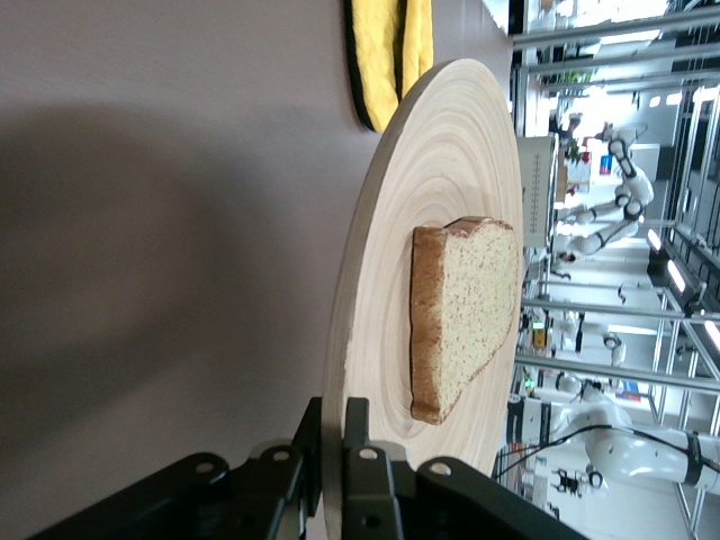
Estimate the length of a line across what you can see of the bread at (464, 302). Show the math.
True size ≈ 10.7 cm
Edges: (464, 218), (464, 388)
Apparent size = 388 - 218 = 170 px
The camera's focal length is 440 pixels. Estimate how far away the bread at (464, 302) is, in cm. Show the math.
Distance from the camera = focal length × true size / apparent size = 440 × 10.7 / 170 = 27.7 cm
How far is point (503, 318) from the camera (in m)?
0.328
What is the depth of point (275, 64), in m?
0.323
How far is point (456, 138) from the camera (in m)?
0.243
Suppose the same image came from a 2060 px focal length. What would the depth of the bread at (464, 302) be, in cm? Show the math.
Distance from the camera = focal length × true size / apparent size = 2060 × 10.7 / 170 = 129.7 cm
